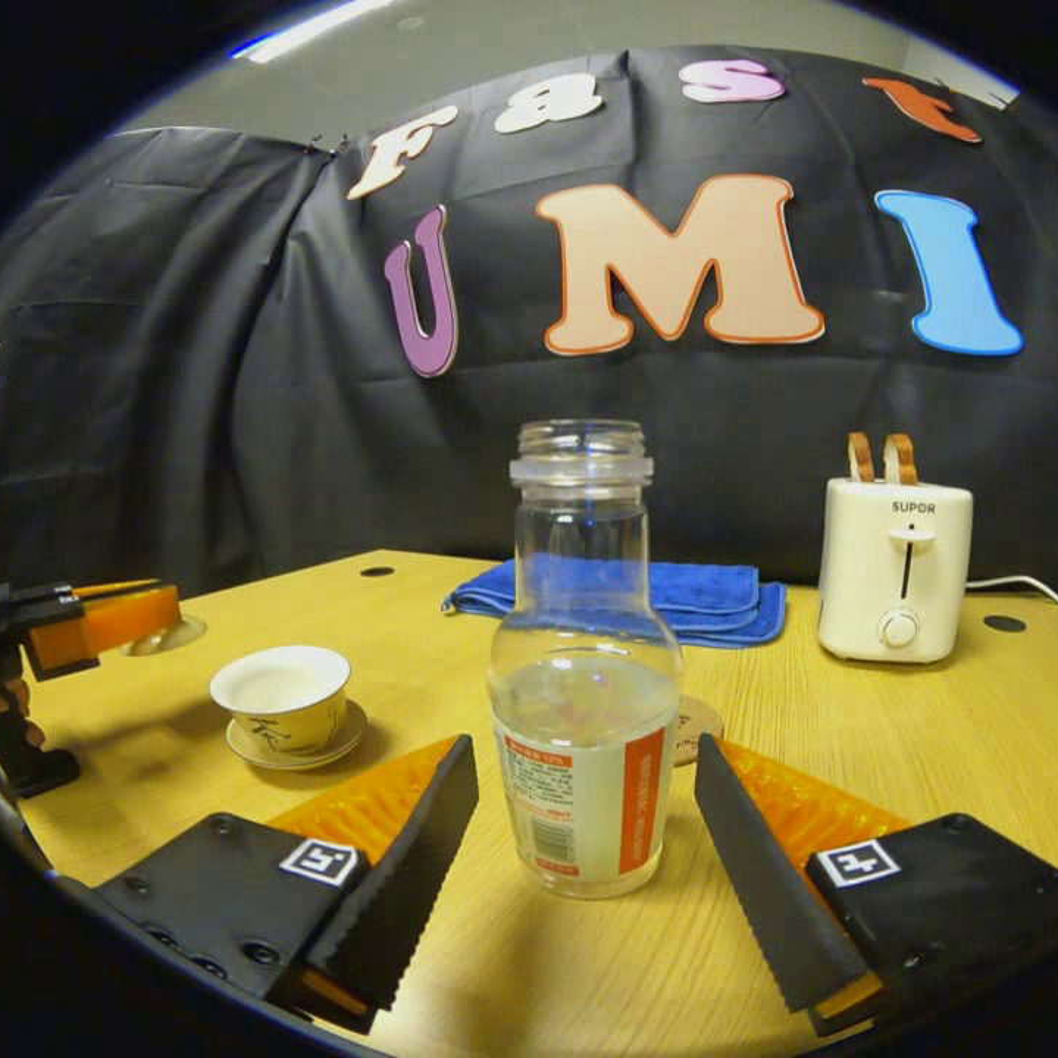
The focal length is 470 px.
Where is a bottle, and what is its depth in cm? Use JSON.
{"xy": [582, 691], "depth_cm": 10.1}
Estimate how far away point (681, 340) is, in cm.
48.5
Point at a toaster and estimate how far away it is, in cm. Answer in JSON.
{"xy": [894, 566], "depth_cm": 28.7}
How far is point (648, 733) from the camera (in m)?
0.103
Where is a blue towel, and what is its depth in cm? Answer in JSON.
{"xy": [685, 595], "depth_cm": 43.6}
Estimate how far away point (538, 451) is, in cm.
10.8
